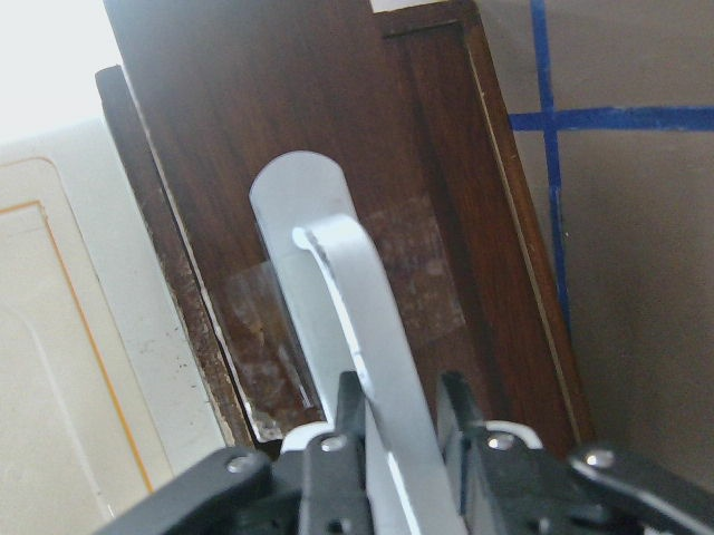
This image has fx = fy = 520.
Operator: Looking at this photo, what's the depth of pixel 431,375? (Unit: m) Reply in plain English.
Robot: The distance between the lens and pixel 431,375 is 0.17 metres.
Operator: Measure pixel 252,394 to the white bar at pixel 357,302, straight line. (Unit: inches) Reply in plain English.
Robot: The actual distance between pixel 252,394 and the white bar at pixel 357,302 is close to 2 inches.
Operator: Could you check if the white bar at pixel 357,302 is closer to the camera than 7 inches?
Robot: Yes
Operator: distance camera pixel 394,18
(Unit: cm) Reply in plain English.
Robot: The distance from the camera to pixel 394,18 is 27 centimetres.
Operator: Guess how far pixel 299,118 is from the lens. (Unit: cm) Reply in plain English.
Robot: The depth of pixel 299,118 is 15 centimetres.
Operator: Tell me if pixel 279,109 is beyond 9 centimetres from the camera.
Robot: Yes
